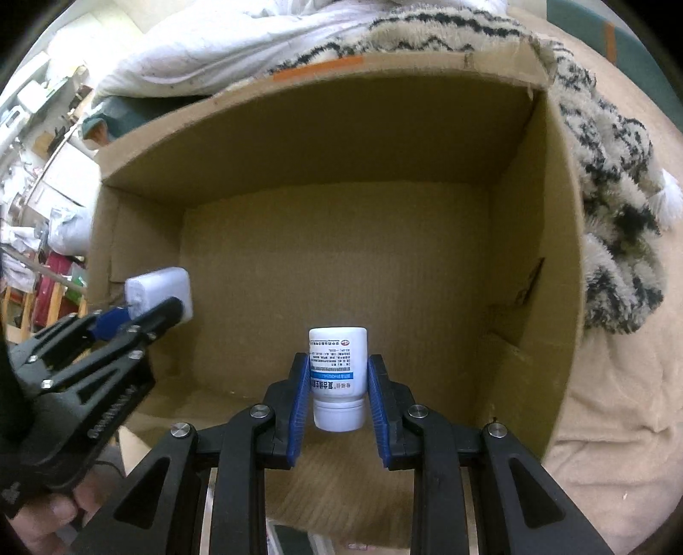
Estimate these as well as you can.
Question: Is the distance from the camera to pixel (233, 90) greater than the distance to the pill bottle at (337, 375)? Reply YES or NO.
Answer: YES

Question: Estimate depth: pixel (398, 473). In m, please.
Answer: Close to 0.121 m.

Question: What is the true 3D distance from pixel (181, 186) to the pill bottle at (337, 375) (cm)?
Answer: It's about 18.4 cm.

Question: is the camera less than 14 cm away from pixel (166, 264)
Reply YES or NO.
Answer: NO

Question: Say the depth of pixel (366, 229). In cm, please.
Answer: The depth is 17.1 cm.

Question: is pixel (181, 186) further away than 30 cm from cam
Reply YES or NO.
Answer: NO

